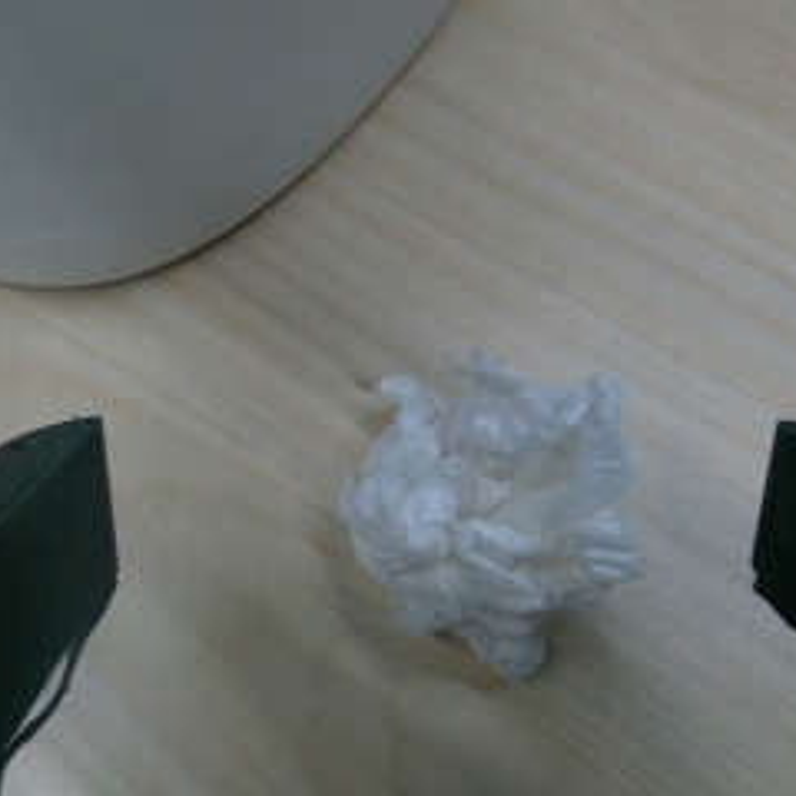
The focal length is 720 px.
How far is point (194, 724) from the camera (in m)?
0.114
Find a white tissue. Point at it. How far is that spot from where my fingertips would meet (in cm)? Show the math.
Where the fingertips would meet: at (424, 439), depth ~ 11.2 cm
White tissue: at (492, 538), depth ~ 10.4 cm
Ahead = object depth - fingertip depth = 10.4 - 11.2 = -0.8 cm
Right of the fingertips ~ 0.9 cm
Down from the fingertips ~ 1.4 cm
Total distance = sqrt(ahead**2 + right**2 + down**2) = sqrt((-0.8)**2 + 0.9**2 + 1.4**2) = 1.8 cm
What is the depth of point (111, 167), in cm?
11.4
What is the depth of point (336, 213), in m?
0.154
